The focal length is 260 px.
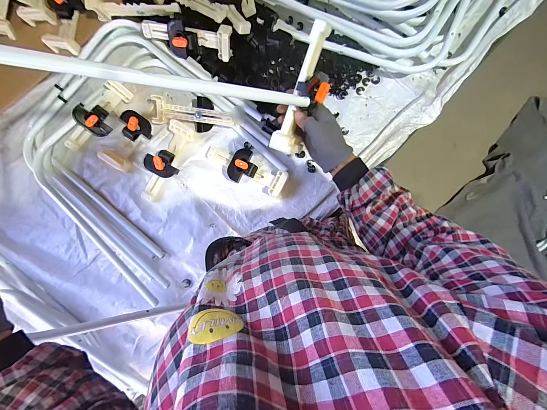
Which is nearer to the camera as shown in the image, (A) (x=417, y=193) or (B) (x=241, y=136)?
(B) (x=241, y=136)

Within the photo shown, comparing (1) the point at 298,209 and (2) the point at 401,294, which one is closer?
(2) the point at 401,294

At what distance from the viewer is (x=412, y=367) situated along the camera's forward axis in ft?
0.43

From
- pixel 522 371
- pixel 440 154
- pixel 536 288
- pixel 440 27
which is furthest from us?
pixel 440 154

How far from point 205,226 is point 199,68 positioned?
381 millimetres

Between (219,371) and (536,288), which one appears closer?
(219,371)

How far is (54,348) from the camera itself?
0.31 m

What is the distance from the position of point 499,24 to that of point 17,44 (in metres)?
1.20

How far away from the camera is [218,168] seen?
629 millimetres

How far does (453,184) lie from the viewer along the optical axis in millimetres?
1356

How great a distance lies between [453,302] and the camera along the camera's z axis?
6.51 inches

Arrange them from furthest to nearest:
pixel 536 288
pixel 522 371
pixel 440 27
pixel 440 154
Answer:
pixel 440 154 > pixel 440 27 > pixel 536 288 > pixel 522 371

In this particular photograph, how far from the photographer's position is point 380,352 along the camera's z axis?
0.464 feet

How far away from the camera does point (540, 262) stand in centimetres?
129.0

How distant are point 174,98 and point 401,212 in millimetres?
590

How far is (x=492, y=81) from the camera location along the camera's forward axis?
1.25m

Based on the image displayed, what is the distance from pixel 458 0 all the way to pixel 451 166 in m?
0.96

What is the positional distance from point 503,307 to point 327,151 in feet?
0.98

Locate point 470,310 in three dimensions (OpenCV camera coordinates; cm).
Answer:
(12.0, 6.4, 15.8)

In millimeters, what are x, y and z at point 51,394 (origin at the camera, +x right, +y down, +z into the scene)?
(-242, 207, 283)

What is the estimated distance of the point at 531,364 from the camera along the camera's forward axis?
0.425 feet

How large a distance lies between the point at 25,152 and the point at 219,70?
1.654 feet

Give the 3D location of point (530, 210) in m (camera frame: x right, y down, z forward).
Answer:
(1.285, 0.025, 1.300)
